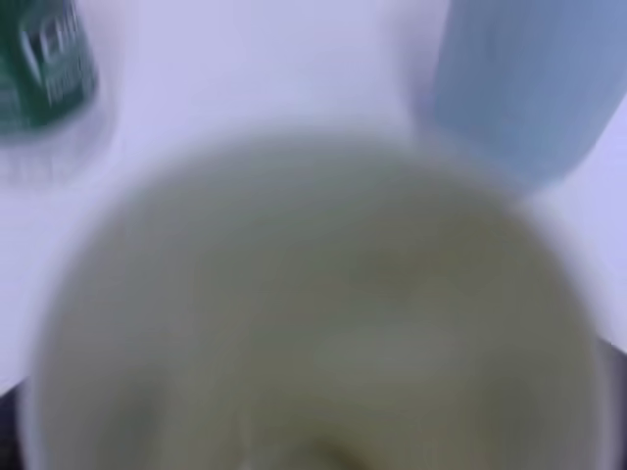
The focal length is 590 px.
**Which object lies further away from the lens, the spot at [233, 63] or the spot at [152, 187]?**
The spot at [233, 63].

**Which object lies further away from the lens, the spot at [608, 377] or the spot at [28, 102]?**
The spot at [28, 102].

**Which object lies further away from the lens, the spot at [343, 78] or the spot at [532, 117]?**
The spot at [343, 78].

**What's the depth to the spot at [27, 66]?**
195 mm.

